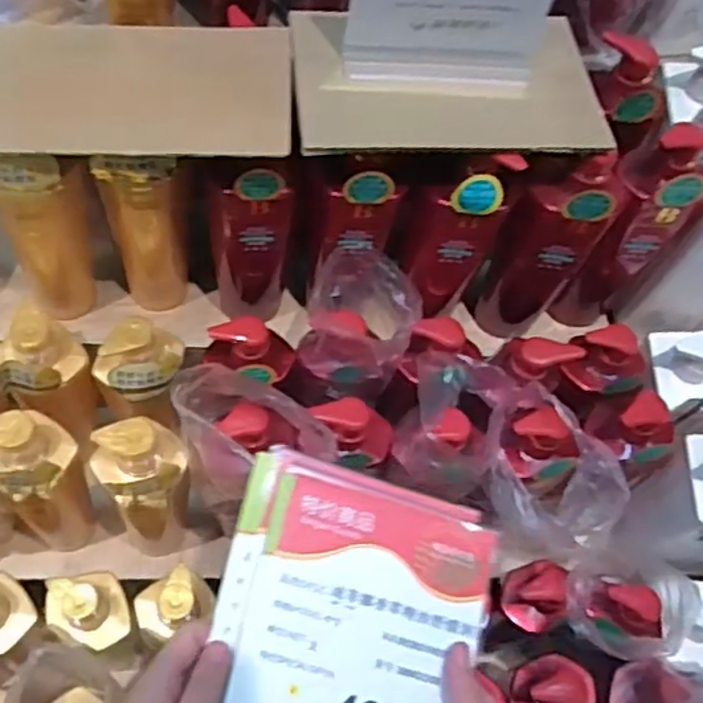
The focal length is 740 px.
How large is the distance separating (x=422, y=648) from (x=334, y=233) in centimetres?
34.7

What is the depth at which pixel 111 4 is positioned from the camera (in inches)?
24.92

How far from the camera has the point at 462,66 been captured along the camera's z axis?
2.016 feet

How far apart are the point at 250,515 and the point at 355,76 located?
1.174 feet

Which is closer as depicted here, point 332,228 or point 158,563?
point 332,228

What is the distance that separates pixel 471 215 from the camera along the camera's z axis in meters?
0.626

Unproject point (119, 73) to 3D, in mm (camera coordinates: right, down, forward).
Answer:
(-183, -218, 567)

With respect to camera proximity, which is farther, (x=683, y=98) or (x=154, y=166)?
(x=683, y=98)

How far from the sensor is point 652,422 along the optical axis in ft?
2.201

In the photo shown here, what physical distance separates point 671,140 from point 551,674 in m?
0.471

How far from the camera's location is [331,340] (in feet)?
2.112

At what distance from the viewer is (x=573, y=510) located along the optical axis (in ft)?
2.053

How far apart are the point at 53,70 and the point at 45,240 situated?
6.15 inches

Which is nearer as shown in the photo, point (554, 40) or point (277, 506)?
point (277, 506)

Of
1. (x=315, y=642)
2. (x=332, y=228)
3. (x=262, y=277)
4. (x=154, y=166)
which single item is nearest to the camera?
(x=315, y=642)

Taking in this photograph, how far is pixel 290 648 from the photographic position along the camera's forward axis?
45.3cm

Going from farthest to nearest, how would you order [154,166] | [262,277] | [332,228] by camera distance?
[262,277]
[332,228]
[154,166]

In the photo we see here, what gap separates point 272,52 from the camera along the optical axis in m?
0.598

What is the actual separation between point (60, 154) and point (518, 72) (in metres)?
0.365

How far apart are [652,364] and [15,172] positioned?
1.981ft

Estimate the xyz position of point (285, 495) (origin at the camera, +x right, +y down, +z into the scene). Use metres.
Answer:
(-0.044, 0.094, 0.481)

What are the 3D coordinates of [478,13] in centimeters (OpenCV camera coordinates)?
(9.4, -25.6, 57.7)

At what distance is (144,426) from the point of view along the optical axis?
0.593 meters
